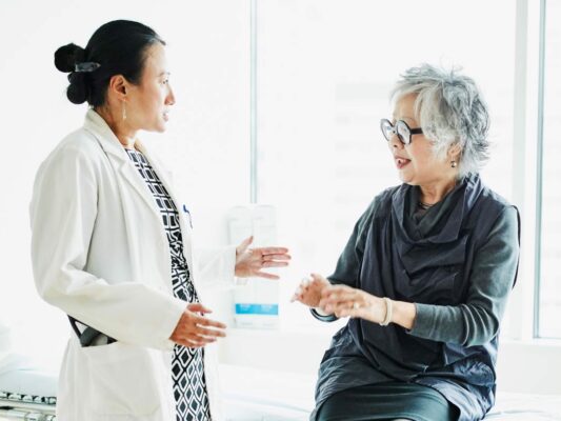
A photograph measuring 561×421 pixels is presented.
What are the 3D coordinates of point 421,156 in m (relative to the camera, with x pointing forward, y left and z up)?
(2.14, -0.36, 0.14)

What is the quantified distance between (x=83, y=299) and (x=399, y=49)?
2927 millimetres

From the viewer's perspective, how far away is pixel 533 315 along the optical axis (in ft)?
12.9

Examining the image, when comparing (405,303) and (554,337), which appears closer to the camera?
(405,303)

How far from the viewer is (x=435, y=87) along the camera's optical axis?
2.11 metres

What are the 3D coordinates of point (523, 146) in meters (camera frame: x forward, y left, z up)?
(3.78, -1.11, 0.29)

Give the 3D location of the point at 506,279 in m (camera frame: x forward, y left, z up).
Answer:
(2.04, -0.56, -0.17)

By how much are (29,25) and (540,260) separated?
8.27 feet

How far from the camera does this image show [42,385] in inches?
89.1

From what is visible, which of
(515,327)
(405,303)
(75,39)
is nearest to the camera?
(405,303)

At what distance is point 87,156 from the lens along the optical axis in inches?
70.6

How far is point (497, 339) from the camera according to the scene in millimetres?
2192

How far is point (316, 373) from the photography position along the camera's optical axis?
408cm

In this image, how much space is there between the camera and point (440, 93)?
2118 mm

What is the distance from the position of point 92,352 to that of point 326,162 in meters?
2.85

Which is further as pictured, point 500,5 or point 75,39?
point 500,5

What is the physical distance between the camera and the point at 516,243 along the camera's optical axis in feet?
6.84

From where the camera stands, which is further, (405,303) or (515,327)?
(515,327)

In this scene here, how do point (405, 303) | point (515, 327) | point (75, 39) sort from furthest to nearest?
1. point (515, 327)
2. point (75, 39)
3. point (405, 303)

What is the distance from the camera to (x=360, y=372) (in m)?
2.13

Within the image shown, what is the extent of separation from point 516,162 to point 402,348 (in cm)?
195

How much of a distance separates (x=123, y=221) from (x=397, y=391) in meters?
0.79

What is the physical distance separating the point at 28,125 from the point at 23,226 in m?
0.33
